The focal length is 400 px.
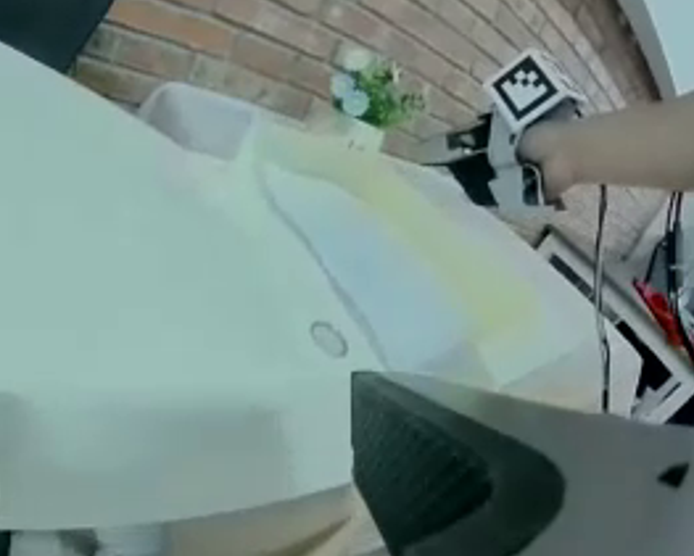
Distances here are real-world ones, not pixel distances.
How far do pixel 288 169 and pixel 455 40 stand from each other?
2.007ft

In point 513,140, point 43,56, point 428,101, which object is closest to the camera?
point 43,56

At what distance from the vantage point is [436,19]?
2.466ft

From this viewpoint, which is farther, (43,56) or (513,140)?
(513,140)

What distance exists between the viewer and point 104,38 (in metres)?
0.435

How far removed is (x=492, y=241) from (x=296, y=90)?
459 millimetres

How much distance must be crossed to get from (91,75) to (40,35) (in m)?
0.271

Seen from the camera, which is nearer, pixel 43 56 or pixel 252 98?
pixel 43 56

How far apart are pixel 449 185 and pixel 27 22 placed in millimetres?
932

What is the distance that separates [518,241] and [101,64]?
89.7 centimetres

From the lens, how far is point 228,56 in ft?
1.869

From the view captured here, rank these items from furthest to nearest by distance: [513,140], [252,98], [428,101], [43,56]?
[428,101] > [252,98] > [513,140] > [43,56]

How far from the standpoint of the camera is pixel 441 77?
0.860 meters

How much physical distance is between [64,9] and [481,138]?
449 mm

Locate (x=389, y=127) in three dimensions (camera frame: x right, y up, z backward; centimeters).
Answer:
(7.9, 24.0, -65.6)

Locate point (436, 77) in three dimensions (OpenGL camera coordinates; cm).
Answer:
(21.9, 41.8, -85.1)

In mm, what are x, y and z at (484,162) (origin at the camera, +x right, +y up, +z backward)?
(159, 123, -465)

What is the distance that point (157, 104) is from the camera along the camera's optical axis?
518 mm

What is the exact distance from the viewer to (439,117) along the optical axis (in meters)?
0.935

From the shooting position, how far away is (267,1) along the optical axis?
1.787ft

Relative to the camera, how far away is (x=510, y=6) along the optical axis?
0.837m

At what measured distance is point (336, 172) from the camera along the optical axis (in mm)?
500
